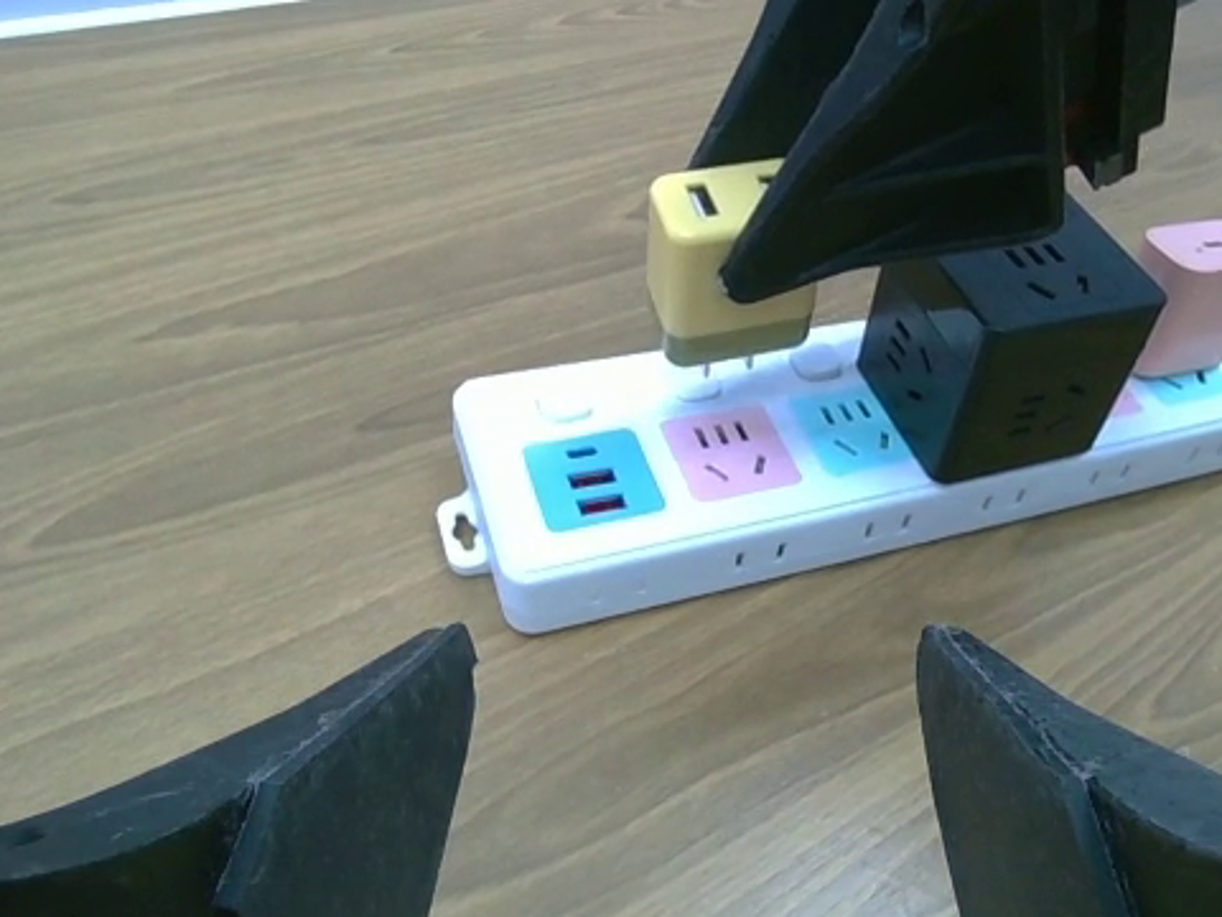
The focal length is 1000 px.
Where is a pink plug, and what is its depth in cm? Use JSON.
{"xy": [1213, 266], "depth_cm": 30.9}
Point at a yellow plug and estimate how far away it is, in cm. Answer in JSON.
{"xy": [703, 210], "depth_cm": 23.8}
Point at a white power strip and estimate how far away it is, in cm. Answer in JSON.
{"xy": [640, 482], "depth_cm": 28.2}
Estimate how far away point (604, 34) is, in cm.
51.9
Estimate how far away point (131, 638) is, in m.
0.27
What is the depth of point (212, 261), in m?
0.37
